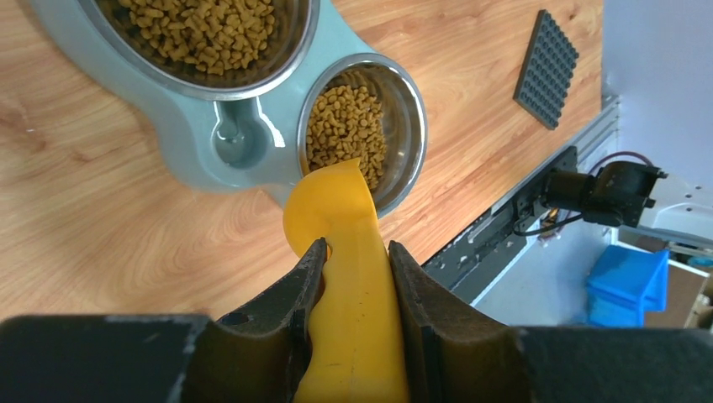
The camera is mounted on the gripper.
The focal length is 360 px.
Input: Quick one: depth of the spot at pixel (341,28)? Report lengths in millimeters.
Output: 256
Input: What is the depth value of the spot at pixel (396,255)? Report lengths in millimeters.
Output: 125
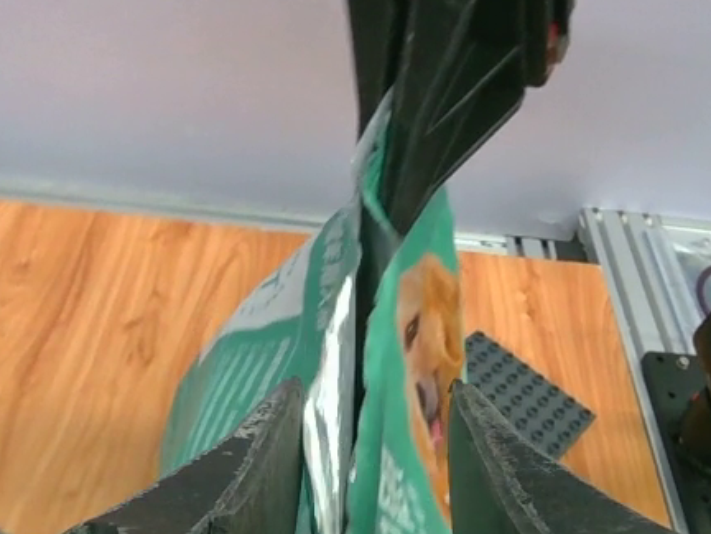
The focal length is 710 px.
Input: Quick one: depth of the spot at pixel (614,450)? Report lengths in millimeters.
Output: 567
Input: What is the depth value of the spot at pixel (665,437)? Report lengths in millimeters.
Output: 574
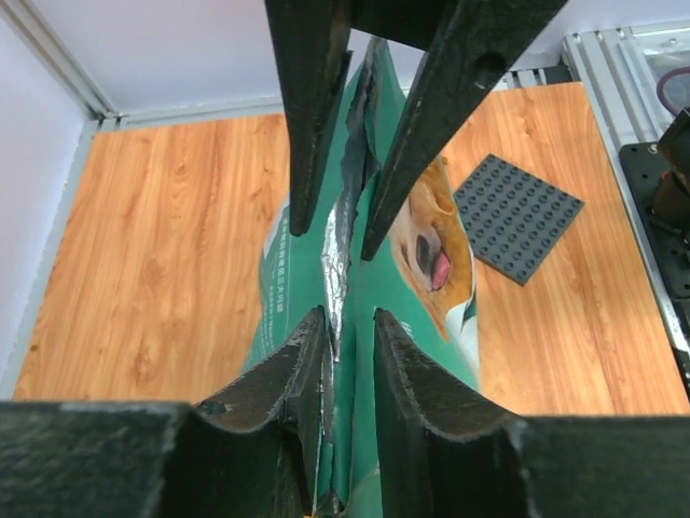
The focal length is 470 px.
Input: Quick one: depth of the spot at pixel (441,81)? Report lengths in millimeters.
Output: 119
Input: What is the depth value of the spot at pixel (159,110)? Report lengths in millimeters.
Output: 753
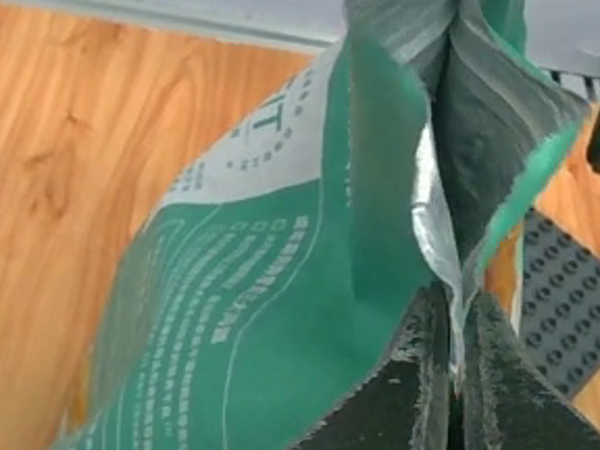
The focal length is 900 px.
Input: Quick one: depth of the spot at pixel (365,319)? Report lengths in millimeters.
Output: 181
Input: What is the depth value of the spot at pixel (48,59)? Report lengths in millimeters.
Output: 644
